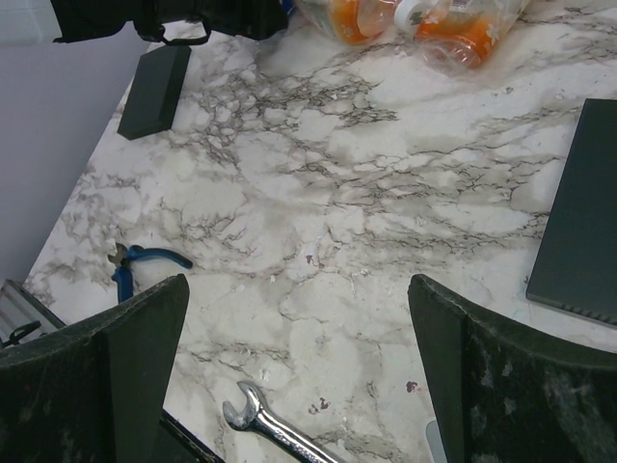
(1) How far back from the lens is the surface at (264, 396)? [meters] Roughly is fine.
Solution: Estimated at 0.36 meters.
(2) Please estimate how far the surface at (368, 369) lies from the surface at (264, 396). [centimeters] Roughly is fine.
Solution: Estimated: 11 centimeters.
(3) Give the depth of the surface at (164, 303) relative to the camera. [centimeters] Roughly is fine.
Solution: Around 13 centimeters.
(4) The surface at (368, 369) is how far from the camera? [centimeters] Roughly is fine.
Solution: About 32 centimeters from the camera.
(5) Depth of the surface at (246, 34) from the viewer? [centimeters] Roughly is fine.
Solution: Around 46 centimeters.
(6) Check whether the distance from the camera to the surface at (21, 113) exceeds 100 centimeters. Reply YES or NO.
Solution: NO
